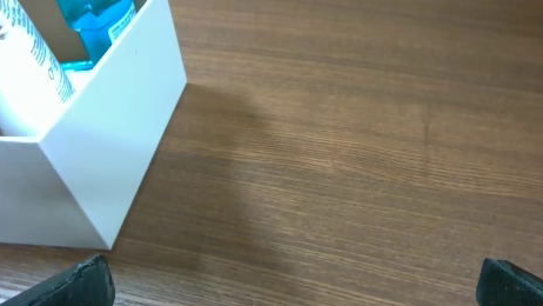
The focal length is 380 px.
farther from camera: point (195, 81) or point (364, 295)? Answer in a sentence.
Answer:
Point (195, 81) is further.
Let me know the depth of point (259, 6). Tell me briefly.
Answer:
Maybe 49.7cm.
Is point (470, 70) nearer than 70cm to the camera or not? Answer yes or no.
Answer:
Yes
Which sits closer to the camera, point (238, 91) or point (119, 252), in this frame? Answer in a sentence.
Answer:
Point (119, 252) is closest.
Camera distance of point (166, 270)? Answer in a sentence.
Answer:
It's about 25.3cm away.
